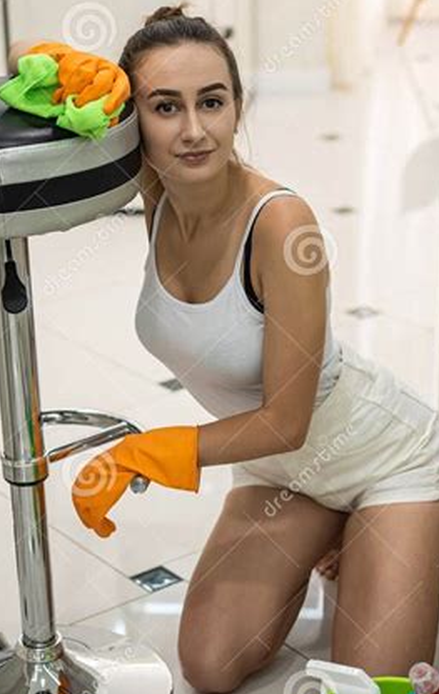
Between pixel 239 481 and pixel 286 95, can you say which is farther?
pixel 286 95

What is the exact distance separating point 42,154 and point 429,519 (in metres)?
0.85

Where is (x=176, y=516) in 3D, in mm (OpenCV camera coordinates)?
(-80, 311, 2935)

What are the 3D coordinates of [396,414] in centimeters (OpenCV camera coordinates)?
(26, 10, 240)

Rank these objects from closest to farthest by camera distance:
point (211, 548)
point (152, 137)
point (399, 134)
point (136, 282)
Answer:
1. point (152, 137)
2. point (211, 548)
3. point (136, 282)
4. point (399, 134)

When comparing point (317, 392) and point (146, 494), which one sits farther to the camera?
point (146, 494)

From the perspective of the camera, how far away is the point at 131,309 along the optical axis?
157 inches

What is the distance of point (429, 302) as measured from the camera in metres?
3.96

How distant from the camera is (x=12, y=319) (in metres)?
2.09

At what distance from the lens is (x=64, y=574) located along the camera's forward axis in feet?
9.00

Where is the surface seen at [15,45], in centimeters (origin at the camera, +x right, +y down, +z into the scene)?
(-28, -42, 224)

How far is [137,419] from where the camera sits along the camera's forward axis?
3.32m

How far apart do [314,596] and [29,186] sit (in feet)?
3.34

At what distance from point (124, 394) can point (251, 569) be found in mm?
1071

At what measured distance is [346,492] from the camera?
2401 mm

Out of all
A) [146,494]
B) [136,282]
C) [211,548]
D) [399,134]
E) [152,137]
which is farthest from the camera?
[399,134]

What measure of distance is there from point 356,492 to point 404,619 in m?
0.22

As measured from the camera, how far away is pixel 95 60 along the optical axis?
6.40 feet

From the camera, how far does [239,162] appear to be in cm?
229

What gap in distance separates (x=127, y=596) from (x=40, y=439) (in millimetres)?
561

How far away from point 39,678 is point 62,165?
2.68 ft

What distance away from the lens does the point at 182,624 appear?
242 cm

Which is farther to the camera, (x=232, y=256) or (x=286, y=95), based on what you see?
(x=286, y=95)
